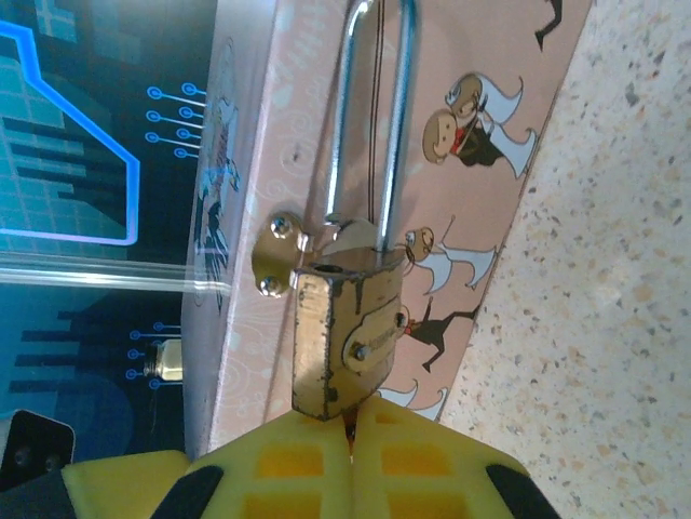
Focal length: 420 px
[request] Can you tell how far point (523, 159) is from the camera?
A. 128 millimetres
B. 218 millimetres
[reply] A
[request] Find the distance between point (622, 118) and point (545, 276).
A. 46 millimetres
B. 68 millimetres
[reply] A
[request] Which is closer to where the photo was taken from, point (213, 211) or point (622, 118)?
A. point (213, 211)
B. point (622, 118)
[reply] B
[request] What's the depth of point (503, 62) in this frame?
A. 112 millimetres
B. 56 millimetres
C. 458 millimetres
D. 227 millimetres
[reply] A
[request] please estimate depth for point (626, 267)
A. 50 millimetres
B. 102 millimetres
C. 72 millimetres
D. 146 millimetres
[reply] B
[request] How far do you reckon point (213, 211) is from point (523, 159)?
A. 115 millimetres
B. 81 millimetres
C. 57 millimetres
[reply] A
